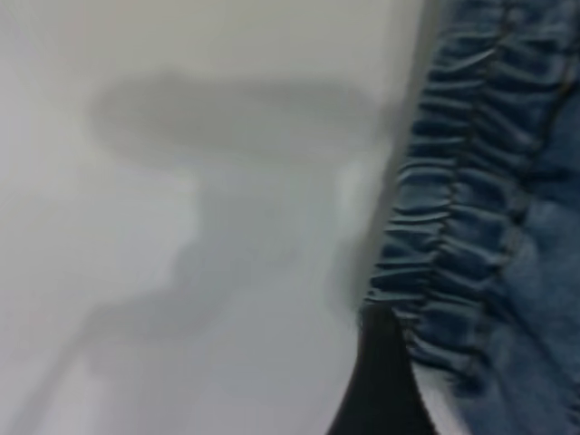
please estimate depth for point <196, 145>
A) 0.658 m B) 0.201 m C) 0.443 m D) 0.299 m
B
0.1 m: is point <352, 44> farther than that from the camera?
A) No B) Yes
B
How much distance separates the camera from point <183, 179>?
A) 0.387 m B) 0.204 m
B
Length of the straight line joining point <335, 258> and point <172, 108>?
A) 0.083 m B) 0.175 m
A
